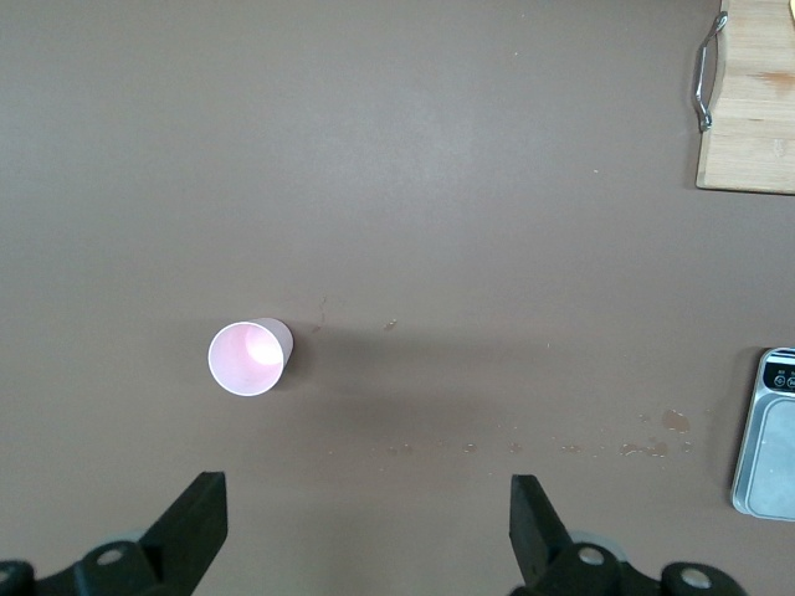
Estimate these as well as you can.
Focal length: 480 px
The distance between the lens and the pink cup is 55.8 cm.
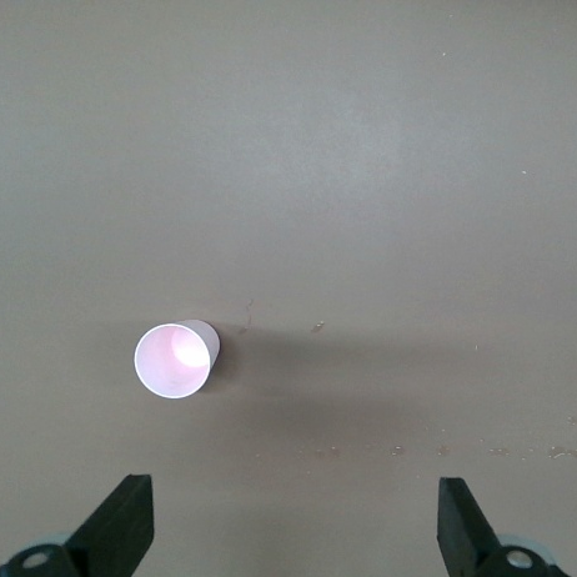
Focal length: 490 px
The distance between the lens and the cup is 55.8 cm.
